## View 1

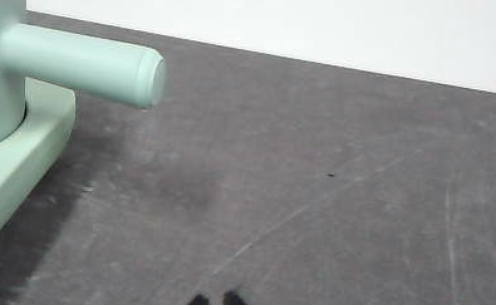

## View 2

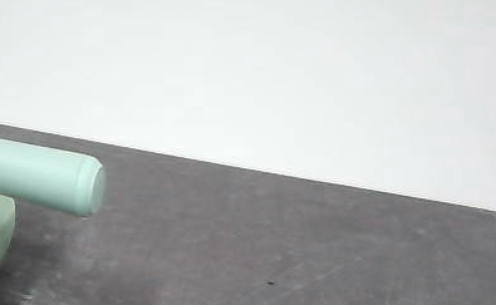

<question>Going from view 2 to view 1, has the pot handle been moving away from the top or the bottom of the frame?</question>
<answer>The bottom.</answer>
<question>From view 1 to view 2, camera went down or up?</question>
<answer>Up.</answer>
